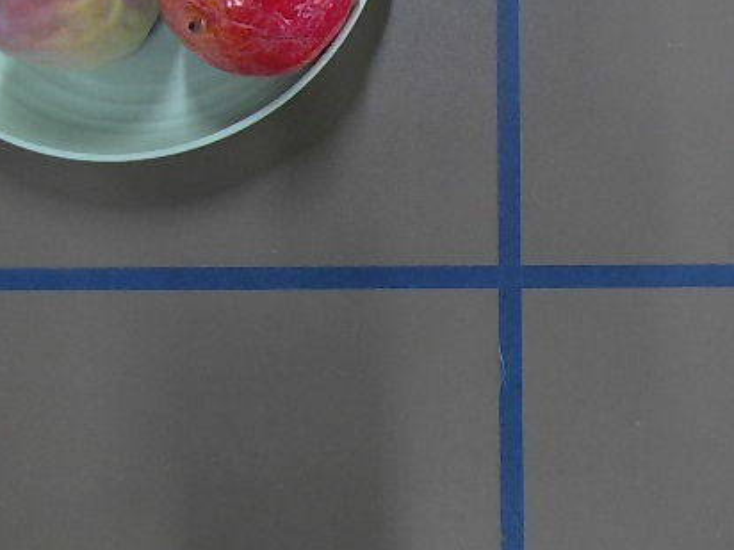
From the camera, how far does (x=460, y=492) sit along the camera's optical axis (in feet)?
1.162

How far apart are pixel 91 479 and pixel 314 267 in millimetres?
132

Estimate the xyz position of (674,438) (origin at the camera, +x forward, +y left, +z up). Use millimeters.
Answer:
(346, -132, -70)

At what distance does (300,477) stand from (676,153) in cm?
21.6

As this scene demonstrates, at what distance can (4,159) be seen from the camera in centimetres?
38.0

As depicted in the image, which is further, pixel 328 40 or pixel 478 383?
pixel 478 383

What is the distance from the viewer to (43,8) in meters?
0.301

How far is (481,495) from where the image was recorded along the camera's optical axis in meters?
0.353

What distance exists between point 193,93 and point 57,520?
0.633 feet

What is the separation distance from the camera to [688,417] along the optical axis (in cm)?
34.6

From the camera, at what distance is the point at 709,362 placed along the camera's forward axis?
345 millimetres

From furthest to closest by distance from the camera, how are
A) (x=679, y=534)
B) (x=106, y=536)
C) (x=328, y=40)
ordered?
(x=106, y=536)
(x=679, y=534)
(x=328, y=40)

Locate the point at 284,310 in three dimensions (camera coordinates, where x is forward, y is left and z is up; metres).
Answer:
(0.365, 0.036, -0.015)

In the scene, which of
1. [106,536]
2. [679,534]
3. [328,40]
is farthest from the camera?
[106,536]

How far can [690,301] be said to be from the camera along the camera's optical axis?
34.7 centimetres

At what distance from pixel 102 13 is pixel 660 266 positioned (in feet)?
0.809

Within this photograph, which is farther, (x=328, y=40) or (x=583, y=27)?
(x=583, y=27)

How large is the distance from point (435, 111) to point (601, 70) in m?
0.076

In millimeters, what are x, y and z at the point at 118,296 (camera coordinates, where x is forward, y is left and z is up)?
(373, 108, -9)

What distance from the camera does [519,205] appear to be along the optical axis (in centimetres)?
35.7

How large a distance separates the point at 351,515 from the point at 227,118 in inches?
7.03

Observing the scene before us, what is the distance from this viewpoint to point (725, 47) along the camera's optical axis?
0.350 m

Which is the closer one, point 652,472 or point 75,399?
point 652,472
